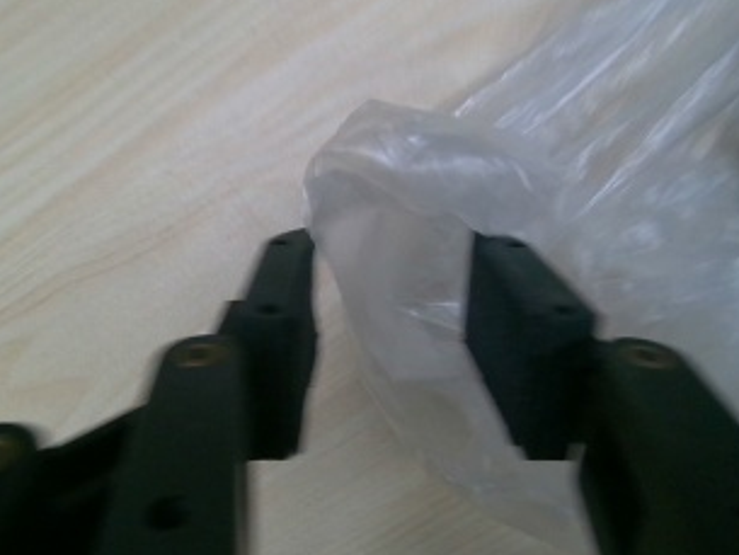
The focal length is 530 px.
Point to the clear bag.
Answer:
[413,214]

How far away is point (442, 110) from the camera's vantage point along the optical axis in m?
0.13

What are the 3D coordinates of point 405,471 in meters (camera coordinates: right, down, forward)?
(0.009, 0.049, 0.134)

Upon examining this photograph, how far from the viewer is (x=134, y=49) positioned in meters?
0.15

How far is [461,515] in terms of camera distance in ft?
0.43

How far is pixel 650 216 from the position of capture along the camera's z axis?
0.13m

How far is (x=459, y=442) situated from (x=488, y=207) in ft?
0.19

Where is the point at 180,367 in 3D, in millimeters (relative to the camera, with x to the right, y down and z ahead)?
(-26, 12, 71)

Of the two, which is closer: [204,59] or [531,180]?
[531,180]

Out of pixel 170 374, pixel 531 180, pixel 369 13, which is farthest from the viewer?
pixel 369 13

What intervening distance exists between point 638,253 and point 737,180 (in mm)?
29

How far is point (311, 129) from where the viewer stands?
0.14m

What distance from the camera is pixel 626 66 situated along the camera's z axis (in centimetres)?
13.2

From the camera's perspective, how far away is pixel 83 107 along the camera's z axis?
0.16 meters

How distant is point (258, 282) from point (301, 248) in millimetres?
15

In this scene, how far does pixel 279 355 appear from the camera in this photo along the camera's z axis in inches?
3.07

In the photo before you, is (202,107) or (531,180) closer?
(531,180)
